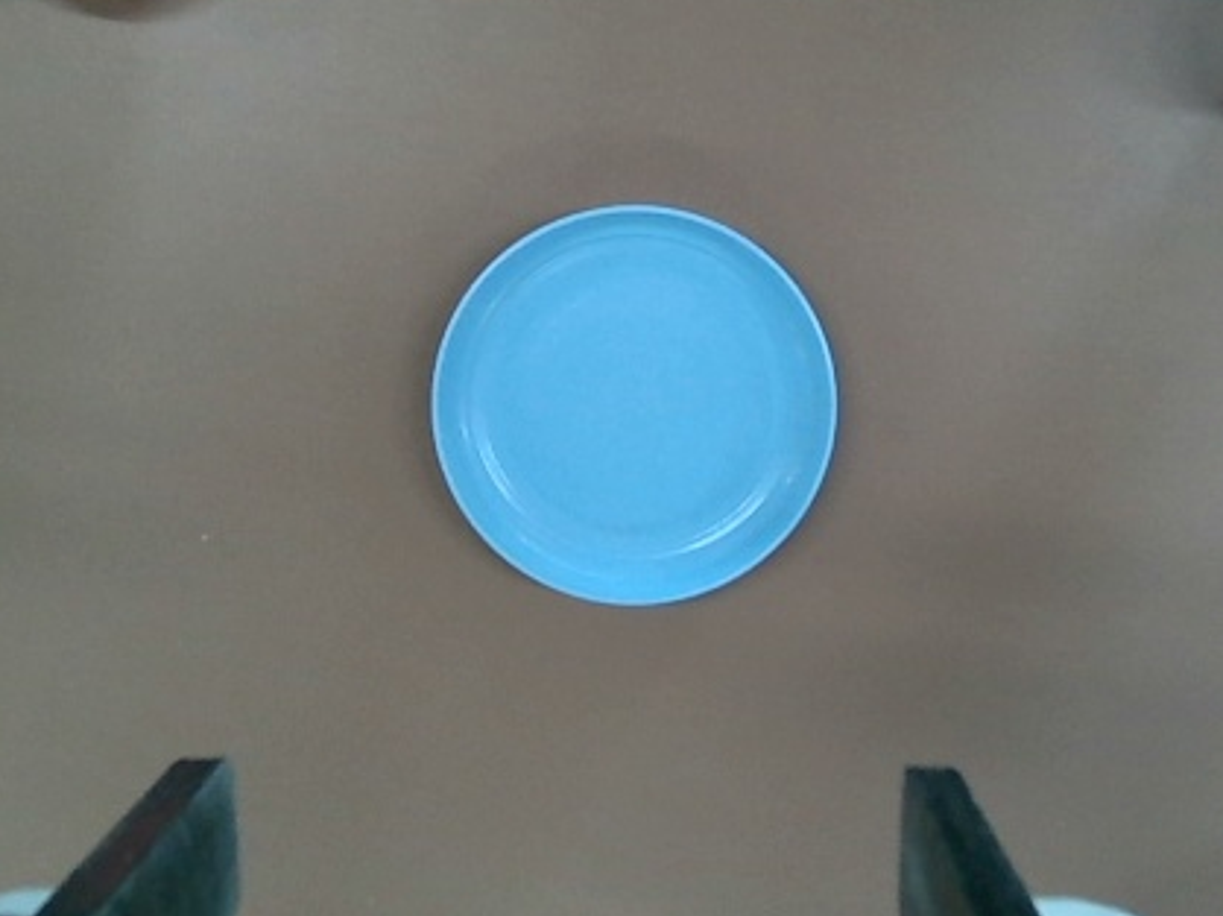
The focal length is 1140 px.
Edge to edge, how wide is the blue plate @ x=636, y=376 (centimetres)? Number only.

20.0

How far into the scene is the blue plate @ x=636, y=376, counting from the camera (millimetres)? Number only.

574

